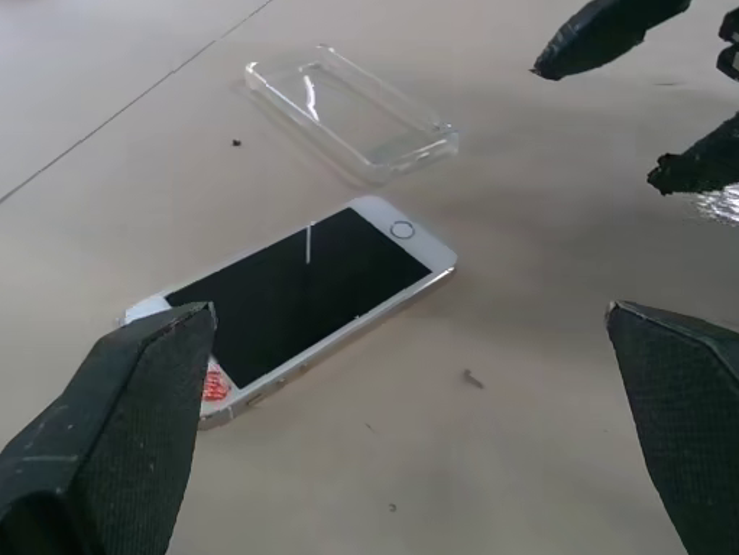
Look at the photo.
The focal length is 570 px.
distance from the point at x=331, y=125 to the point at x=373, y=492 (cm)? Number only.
19
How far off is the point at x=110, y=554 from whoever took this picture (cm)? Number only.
6
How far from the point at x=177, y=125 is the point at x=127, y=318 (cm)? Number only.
13
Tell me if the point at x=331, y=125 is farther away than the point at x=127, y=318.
Yes.
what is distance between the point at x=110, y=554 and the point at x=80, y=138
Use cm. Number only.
26
